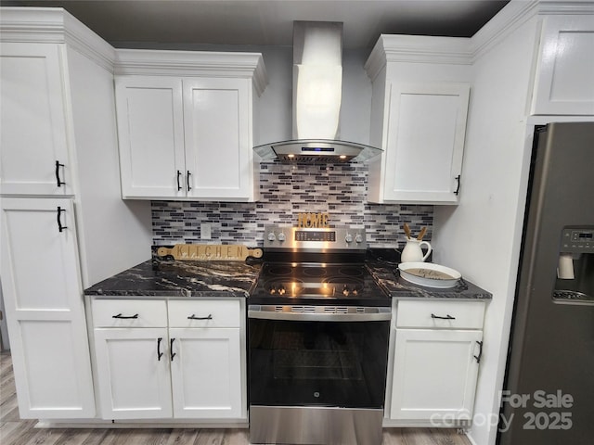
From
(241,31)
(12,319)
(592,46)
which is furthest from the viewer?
(241,31)

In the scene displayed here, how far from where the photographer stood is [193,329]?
1375mm

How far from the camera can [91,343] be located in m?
1.39

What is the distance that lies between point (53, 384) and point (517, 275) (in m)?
2.47

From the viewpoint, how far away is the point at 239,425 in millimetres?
1540

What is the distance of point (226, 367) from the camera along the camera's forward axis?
1404 mm

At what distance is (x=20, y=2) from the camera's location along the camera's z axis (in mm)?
1462

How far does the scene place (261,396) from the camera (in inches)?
55.5

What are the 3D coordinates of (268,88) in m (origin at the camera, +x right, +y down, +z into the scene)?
(-0.21, -0.98, 1.87)

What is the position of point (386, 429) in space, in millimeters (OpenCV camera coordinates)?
(542, 1256, 1546)

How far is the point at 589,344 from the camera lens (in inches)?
44.8

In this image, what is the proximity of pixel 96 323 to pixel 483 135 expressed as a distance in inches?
91.6

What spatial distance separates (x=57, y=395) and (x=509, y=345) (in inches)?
94.5

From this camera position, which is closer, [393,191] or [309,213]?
[393,191]

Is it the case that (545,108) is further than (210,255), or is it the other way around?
(210,255)

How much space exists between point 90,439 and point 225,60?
2.33 metres

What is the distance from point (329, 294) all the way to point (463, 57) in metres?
1.58

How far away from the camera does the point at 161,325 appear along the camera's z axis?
137 cm

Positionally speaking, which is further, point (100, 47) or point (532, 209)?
point (100, 47)

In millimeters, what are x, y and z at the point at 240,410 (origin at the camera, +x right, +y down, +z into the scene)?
(-318, 1065, 1447)

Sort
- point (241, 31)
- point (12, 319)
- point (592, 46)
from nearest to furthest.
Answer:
point (592, 46) < point (12, 319) < point (241, 31)

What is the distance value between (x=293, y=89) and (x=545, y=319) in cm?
174

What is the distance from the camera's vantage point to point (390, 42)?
1.46 meters
